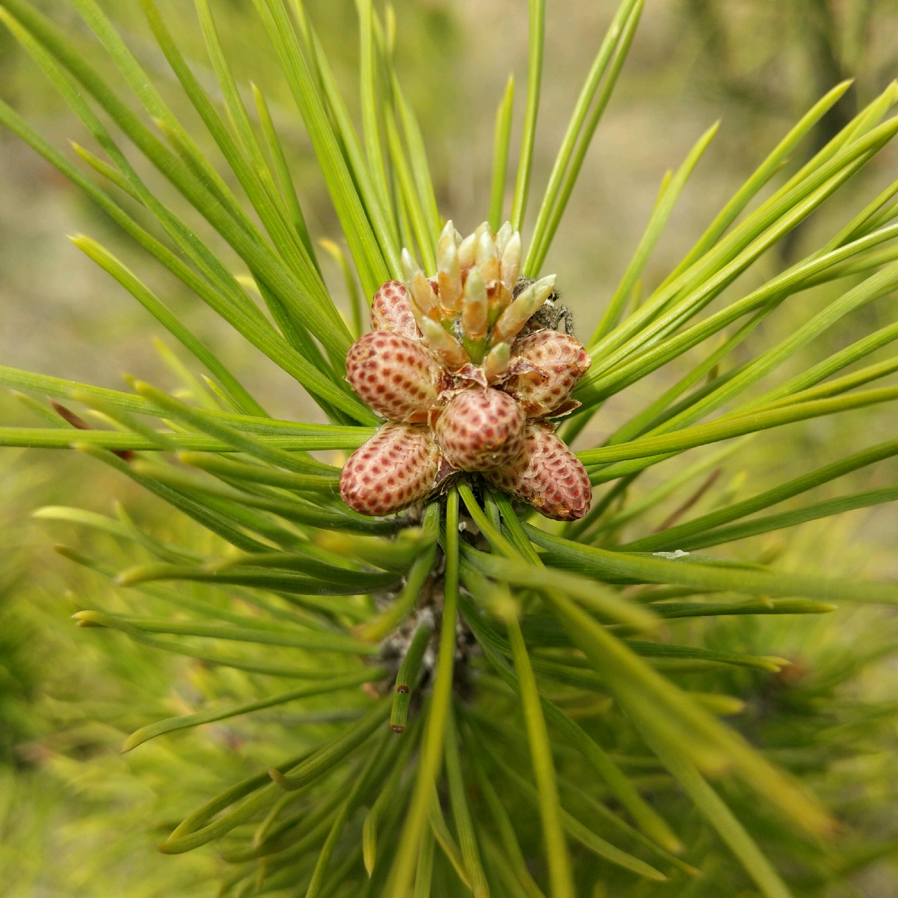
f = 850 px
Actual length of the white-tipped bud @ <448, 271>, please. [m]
0.011 m
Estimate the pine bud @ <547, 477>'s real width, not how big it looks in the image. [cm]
0.8 cm
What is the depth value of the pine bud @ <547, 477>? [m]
0.097 m
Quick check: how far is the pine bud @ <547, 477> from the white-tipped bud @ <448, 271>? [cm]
2.6 cm
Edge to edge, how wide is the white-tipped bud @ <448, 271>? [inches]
0.1 in
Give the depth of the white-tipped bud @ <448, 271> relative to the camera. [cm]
9.9 cm
